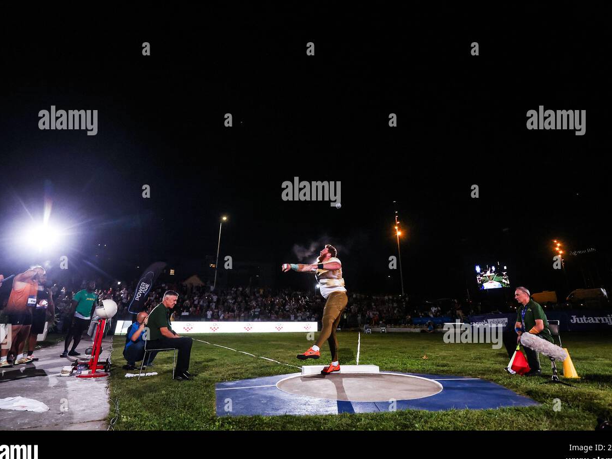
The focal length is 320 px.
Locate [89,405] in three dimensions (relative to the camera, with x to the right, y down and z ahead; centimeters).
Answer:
(-311, 252, 479)

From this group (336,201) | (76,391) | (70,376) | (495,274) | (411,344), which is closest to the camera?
(76,391)

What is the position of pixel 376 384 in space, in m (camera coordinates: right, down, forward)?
(1.33, 2.92, 6.21)

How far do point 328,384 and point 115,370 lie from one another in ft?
17.0

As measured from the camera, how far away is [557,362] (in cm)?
898

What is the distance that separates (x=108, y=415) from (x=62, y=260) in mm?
17307

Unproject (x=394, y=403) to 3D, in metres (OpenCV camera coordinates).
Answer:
(1.30, 2.55, 4.81)

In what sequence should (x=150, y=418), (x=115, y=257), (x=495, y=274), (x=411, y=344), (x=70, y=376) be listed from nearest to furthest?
1. (x=150, y=418)
2. (x=70, y=376)
3. (x=411, y=344)
4. (x=495, y=274)
5. (x=115, y=257)

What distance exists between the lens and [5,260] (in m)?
22.3

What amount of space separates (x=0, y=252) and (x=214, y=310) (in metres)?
15.2

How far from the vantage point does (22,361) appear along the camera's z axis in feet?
27.0

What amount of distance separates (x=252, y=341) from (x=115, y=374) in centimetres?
1055

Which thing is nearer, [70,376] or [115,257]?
[70,376]

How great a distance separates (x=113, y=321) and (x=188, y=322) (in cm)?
485

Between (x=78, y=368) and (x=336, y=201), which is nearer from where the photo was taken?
(x=78, y=368)

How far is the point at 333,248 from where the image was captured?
654 cm

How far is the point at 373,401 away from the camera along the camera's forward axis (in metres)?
4.95

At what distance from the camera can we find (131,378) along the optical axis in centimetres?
684

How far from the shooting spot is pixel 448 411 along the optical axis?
4.37 meters

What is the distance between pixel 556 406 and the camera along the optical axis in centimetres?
453

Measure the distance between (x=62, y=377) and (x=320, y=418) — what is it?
5.93 meters

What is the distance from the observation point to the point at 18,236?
2332 cm

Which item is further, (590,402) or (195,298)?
(195,298)
